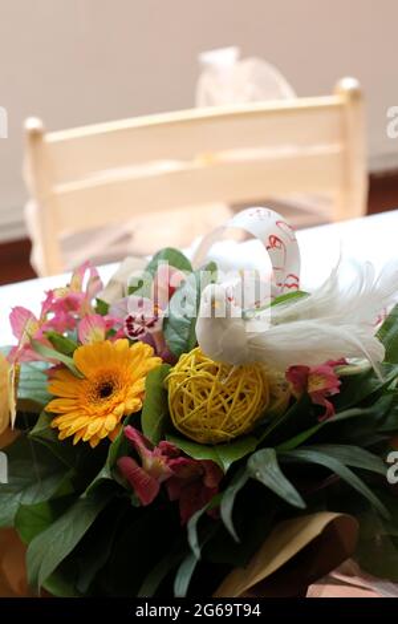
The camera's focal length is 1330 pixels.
Find out if the pink alstroemeria flower near (x=169, y=473) is farther than 38 centimeters from the camera
Answer yes or no.
yes

What's nearer the camera in this picture, the chair backrest near (x=195, y=161) or the yellow gerbera flower near (x=100, y=389)?
the yellow gerbera flower

Range to the green leaf near (x=336, y=470)? No need to be exact.
around 83 centimeters

What's the distance to the woven wicker ball near (x=216, y=397) from the camera position? No need to be exact.
around 87 centimeters

what depth is point (x=118, y=506) at
No need to be exact.
around 89 centimeters

If I'm looking through this camera, how far away is point (x=94, y=489)? No need to be exact.
around 88 centimeters

the depth at point (x=134, y=530)? No need to be exact.
around 88 centimeters

How far from the camera would you say point (x=166, y=509) is? No need to be exact.
around 89 centimeters

